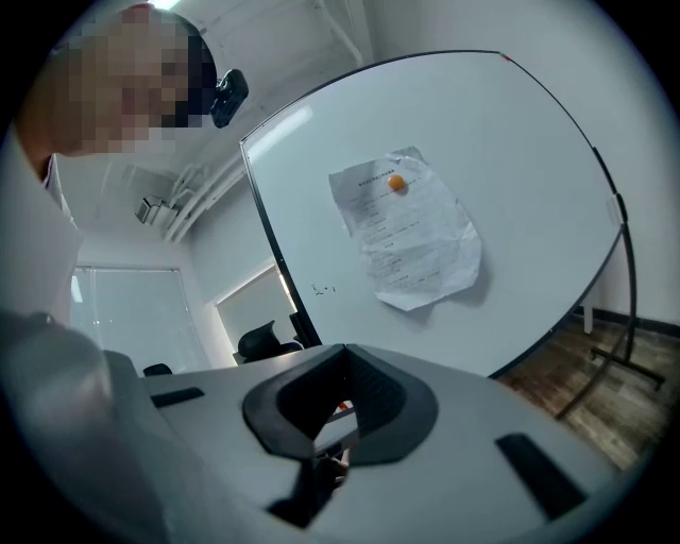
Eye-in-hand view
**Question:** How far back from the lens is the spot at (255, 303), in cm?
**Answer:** Looks like 184.4 cm.

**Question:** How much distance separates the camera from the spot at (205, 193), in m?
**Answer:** About 1.488 m.

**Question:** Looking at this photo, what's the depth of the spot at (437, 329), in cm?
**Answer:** 26.3 cm, roughly.

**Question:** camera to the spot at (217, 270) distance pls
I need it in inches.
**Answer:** 73.1 in.

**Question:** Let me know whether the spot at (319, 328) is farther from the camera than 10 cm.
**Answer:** Yes

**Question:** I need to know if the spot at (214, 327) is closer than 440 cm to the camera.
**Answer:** Yes

